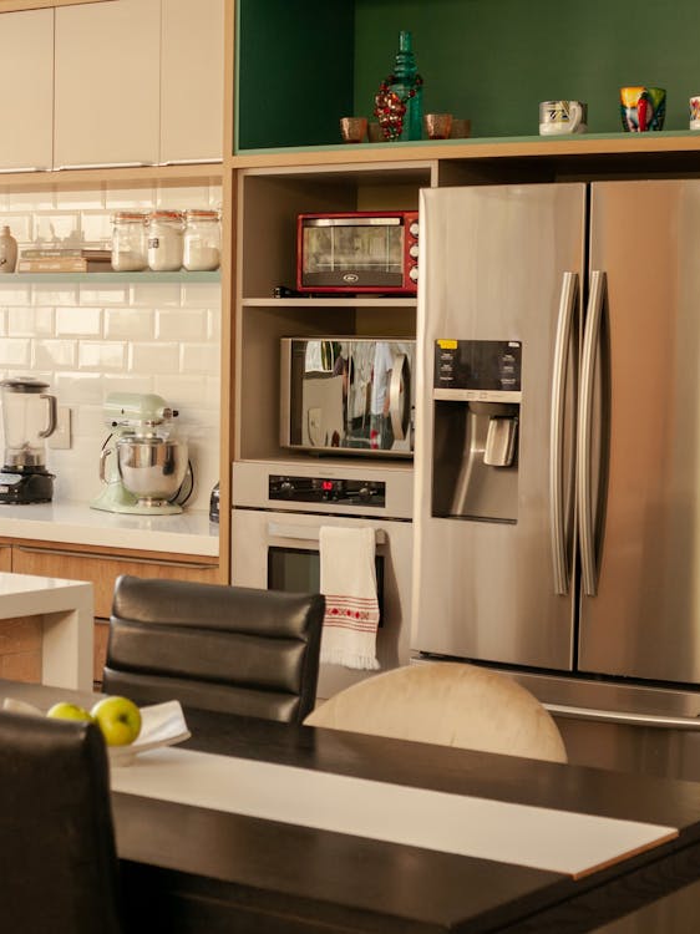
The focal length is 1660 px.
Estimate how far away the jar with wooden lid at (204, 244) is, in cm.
503.1
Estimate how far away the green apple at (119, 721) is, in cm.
226.8
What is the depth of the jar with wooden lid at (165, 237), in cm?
509.4
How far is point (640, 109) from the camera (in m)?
4.129
